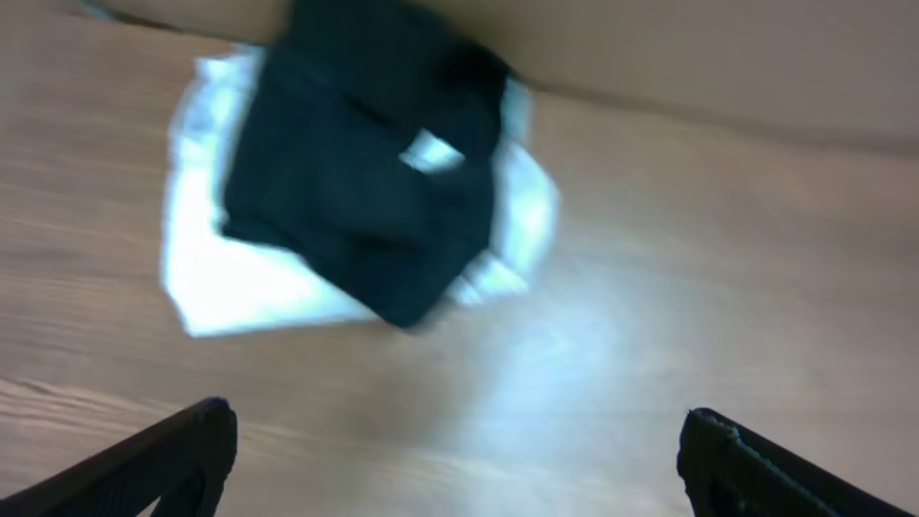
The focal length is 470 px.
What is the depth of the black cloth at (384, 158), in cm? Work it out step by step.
Real size ≈ 18.9 cm
Endpoints: (249, 112), (493, 195)
Size in the image = √((493 − 249)² + (195 − 112)²) = 258 px
Depth = focal length × real size / size in the image = 470 × 18.9 / 258 = 34.4 cm
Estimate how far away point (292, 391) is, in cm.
42.6
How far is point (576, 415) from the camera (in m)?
0.429
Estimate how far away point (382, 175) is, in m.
0.321
